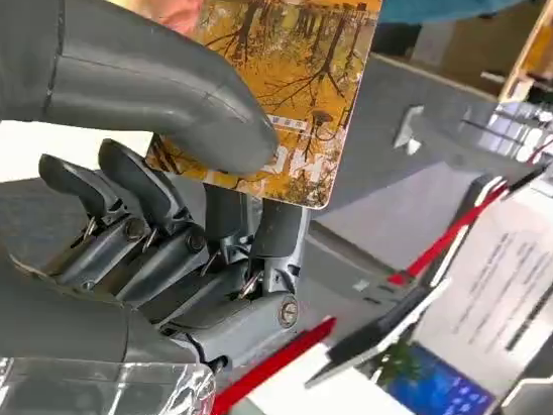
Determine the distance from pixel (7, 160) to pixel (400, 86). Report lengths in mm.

My estimate is 3040 millimeters.

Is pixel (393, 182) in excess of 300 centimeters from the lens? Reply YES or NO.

YES.

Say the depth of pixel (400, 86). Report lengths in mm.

That's 3130 millimeters.

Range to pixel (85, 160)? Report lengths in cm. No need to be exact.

It's about 51 centimeters away.

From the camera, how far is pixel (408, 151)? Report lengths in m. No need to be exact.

Maybe 3.95 meters.

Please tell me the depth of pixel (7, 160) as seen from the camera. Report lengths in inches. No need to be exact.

I'd estimate 17 inches.

